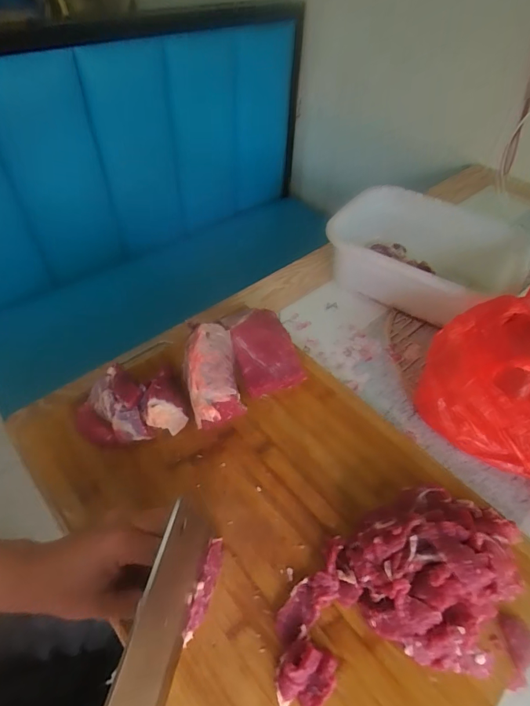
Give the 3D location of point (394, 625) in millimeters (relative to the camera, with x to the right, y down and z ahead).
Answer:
(107, 226, 337)

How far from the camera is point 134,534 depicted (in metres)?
0.336

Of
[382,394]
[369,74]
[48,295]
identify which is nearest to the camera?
[382,394]

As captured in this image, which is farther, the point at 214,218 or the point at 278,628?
the point at 214,218

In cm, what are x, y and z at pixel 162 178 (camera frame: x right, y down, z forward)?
(-35.2, -59.9, 139.8)

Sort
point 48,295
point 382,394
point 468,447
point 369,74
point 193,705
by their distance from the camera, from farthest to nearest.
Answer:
1. point 48,295
2. point 369,74
3. point 382,394
4. point 468,447
5. point 193,705

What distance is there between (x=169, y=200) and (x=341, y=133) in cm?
62.4

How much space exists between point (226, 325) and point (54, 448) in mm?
247

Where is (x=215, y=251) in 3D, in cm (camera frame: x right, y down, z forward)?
(-19.4, -39.6, 159.2)

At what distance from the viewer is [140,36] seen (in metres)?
0.950

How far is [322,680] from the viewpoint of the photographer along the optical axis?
0.321 metres

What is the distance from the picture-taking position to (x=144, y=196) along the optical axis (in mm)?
1444

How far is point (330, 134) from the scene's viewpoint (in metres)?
1.288

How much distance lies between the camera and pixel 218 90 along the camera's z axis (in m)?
1.090

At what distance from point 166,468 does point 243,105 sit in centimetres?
107.8

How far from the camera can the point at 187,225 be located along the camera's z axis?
1527 millimetres

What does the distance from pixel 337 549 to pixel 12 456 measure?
6.380 feet

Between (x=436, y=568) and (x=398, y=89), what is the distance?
1244mm

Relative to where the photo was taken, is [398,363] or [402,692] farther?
[398,363]

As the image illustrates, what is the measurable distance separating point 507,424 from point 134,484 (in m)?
0.405

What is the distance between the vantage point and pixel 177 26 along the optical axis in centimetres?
90.7

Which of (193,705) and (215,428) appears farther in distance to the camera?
(215,428)

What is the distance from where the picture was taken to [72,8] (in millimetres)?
1760
